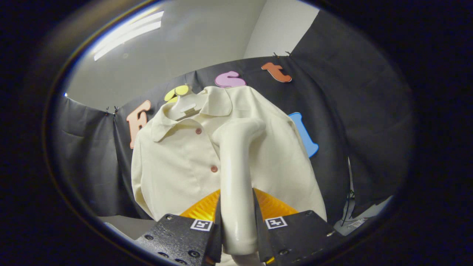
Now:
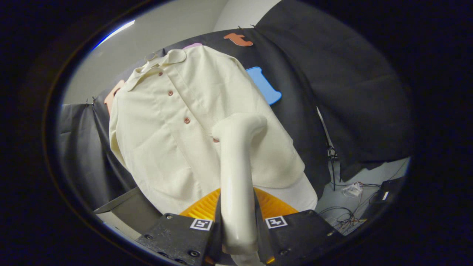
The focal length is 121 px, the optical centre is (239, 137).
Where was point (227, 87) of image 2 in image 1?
[286, 169]
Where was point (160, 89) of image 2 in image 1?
[200, 155]
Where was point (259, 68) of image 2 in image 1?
[299, 115]
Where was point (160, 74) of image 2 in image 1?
[198, 129]
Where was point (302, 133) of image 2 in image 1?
[330, 185]
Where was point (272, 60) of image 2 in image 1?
[311, 103]
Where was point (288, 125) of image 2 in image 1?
[320, 177]
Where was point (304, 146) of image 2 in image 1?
[329, 196]
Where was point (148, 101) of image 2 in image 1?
[183, 168]
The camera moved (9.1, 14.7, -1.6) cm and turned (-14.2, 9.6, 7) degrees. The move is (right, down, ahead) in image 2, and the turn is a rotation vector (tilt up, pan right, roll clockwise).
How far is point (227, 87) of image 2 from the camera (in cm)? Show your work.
In image 1: (286, 169)
Lens distortion: too large to triangulate
Depth by eye ≈ 27.4 cm
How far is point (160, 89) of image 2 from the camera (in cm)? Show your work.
In image 1: (200, 155)
Lens distortion: too large to triangulate
Depth by eye ≈ 25.2 cm
